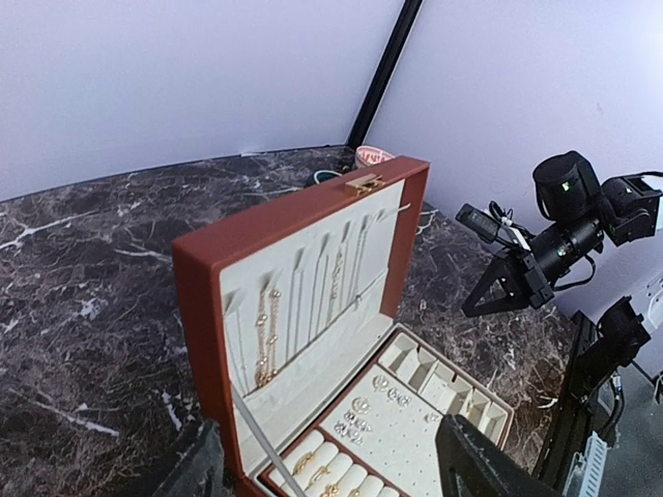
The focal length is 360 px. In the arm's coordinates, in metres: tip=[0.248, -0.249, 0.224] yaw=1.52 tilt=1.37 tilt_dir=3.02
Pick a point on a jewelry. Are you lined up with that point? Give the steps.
Jewelry: at (359, 404)
Where the gripper would land if it went straight down: below the image
Offset right in the image: about 0.077 m
Offset up in the image: about 0.103 m
Image right, in the arm's axes = (cos(yaw), sin(yaw)) = (cos(1.52), sin(1.52)) = (0.051, 0.999)
Image up, in the arm's axes = (-sin(yaw), cos(yaw)) = (-0.999, 0.051)
Move = offset right * image right + offset up * image up = 0.077 * (0.051, 0.999) + 0.103 * (-0.999, 0.051) = (-0.099, 0.082) m
Goal = tip + move = (0.248, -0.249) + (-0.099, 0.082) = (0.149, -0.167) m
Distance to move = sqrt((-0.099)^2 + 0.082^2) = 0.129 m
Lined up (within 0.02 m)? 0.129 >= 0.02, so no
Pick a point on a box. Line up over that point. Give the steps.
Box: at (327, 399)
Where the gripper would land if it went straight down: below the image
Offset right in the image: about 0.051 m
Offset up in the image: about 0.106 m
Image right, in the arm's axes = (cos(yaw), sin(yaw)) = (cos(1.52), sin(1.52)) = (0.051, 0.999)
Image up, in the arm's axes = (-sin(yaw), cos(yaw)) = (-0.999, 0.051)
Move = offset right * image right + offset up * image up = 0.051 * (0.051, 0.999) + 0.106 * (-0.999, 0.051) = (-0.103, 0.056) m
Goal = tip + move = (0.248, -0.249) + (-0.103, 0.056) = (0.145, -0.193) m
Distance to move = sqrt((-0.103)^2 + 0.056^2) = 0.117 m
Already lined up (within 0.02 m)? 0.117 >= 0.02, so no
